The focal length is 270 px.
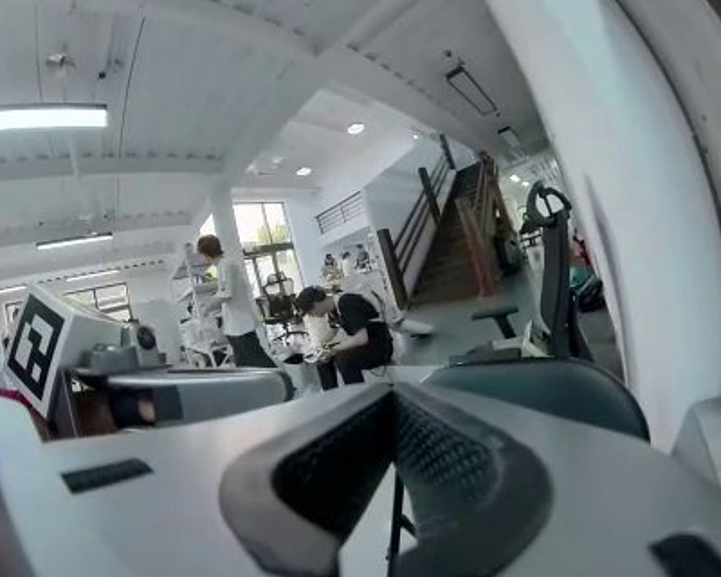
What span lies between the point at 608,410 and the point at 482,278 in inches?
112.44

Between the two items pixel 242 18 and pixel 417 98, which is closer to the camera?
pixel 242 18

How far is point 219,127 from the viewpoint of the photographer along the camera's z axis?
7.743 feet

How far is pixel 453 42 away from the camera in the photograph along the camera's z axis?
1.750m

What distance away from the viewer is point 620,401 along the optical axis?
250 millimetres

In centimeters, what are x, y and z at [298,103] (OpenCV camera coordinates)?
(-56.2, -152.4, 195.7)

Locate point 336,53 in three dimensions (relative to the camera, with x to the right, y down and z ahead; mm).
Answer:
(-240, -1788, 1639)

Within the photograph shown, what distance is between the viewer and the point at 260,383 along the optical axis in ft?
0.445

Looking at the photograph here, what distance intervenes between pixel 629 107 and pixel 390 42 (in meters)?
2.395

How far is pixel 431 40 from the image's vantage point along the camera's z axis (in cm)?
172.7

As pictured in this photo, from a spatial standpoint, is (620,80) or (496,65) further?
(496,65)

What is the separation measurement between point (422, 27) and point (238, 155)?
7.510 ft

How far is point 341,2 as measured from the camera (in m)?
1.242

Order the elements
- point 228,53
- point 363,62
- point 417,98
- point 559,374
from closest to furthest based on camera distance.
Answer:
1. point 559,374
2. point 228,53
3. point 363,62
4. point 417,98

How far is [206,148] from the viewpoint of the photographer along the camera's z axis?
2.663 metres

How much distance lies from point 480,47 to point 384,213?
2.575 meters

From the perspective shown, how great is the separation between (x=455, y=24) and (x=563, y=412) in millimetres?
2711

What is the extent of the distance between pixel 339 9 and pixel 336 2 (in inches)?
2.76

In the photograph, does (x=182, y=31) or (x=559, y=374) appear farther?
(x=182, y=31)

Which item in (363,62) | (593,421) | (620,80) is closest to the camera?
(620,80)

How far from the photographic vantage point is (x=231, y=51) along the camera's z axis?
1485mm

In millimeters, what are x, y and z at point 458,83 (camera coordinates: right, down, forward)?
(887, -1903, 1993)

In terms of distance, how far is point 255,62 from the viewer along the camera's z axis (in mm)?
1663
